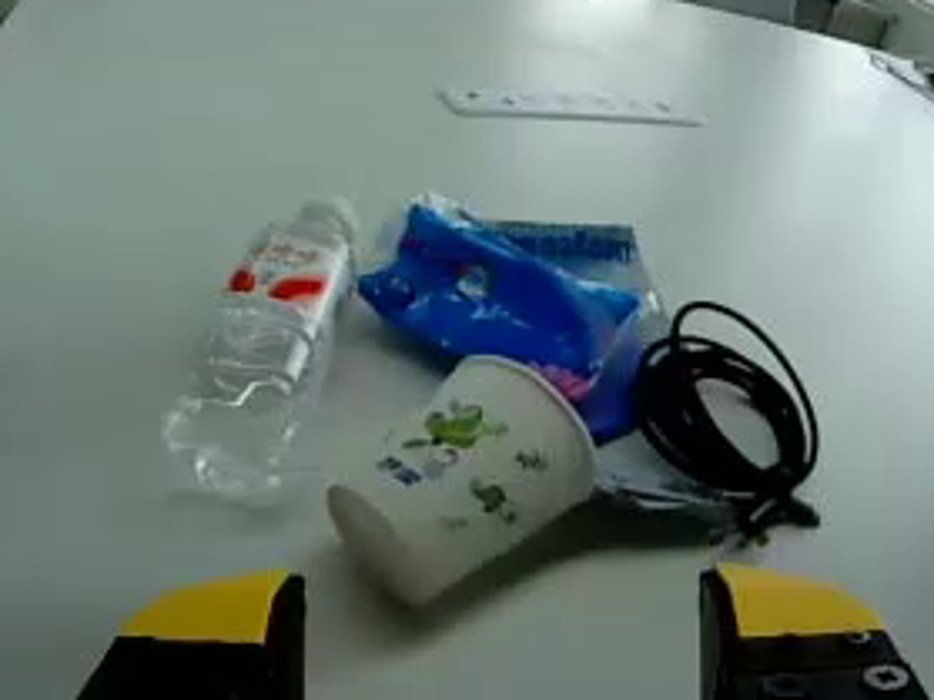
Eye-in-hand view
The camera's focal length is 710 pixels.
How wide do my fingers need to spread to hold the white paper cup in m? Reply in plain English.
Width-wise, the white paper cup comes in at 0.057 m.

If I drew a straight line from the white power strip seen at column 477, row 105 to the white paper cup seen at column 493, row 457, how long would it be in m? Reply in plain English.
The white power strip seen at column 477, row 105 and the white paper cup seen at column 493, row 457 are 0.442 m apart.

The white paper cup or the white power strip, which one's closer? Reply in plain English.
The nearer to the camera, of the white power strip and the white paper cup, is the white paper cup.

